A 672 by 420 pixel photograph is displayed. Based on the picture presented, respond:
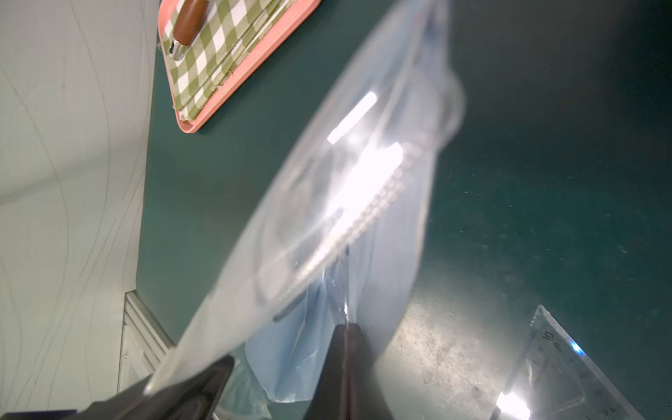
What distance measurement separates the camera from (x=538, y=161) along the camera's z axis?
15.7 centimetres

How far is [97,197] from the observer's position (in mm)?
437

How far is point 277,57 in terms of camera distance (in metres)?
0.282

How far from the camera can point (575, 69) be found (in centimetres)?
14.7

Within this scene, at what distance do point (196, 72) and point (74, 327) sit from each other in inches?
21.59

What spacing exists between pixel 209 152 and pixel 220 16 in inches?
6.73

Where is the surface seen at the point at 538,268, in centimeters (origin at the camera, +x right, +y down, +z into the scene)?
(13.3, 3.9, 15.9)

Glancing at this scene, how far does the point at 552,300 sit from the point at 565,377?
0.046 meters

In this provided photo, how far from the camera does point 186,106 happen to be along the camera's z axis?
35.7cm

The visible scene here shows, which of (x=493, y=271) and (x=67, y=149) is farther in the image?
(x=67, y=149)

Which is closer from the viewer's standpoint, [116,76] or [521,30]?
[521,30]

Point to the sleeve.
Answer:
(363, 181)

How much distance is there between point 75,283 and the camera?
45.6 cm

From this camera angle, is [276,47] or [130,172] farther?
[130,172]

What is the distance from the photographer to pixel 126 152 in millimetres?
448

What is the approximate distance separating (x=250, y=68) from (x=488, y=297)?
33.1cm

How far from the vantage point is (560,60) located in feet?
0.495

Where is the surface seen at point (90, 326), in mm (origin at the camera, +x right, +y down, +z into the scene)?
(-536, 239, 504)
